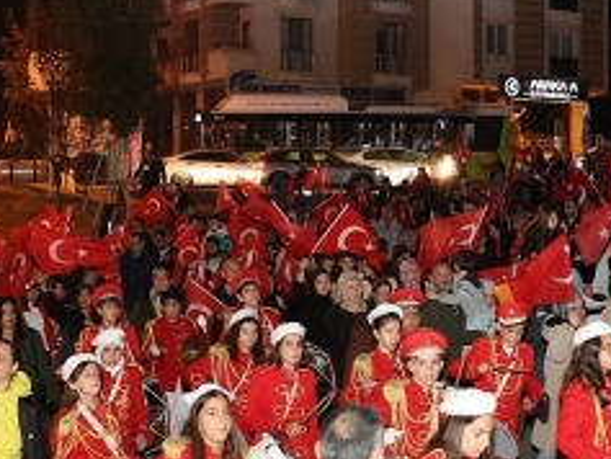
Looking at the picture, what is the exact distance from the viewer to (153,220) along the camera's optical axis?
19.3m

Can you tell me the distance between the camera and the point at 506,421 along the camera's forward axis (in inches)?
360

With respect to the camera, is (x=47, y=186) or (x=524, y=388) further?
(x=47, y=186)

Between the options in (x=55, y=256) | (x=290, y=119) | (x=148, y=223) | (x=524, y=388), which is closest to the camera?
(x=524, y=388)

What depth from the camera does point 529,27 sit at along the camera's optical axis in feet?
195

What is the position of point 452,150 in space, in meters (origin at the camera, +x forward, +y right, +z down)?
(38.72, 4.15, -2.22)

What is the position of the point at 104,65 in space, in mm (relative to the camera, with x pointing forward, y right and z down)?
(33136, -4784, -3908)

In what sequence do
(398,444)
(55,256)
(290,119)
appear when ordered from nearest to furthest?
(398,444), (55,256), (290,119)

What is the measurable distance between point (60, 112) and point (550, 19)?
104ft

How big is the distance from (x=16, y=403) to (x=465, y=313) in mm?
7026

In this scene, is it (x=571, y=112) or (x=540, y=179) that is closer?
(x=540, y=179)

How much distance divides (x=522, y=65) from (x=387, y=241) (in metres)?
41.0

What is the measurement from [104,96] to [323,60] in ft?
76.8

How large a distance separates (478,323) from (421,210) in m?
8.78

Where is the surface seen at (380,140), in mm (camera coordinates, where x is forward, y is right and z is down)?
(42273, 2306, -2732)

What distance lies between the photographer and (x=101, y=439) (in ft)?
24.7

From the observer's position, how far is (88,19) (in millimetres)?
33053

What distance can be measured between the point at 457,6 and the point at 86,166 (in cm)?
2573

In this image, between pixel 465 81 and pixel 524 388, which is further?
pixel 465 81

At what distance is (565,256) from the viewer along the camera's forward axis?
36.6 ft

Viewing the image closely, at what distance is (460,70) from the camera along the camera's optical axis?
57.8 metres

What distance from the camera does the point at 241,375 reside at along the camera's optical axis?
9.56 meters

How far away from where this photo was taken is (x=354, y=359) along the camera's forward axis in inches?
393
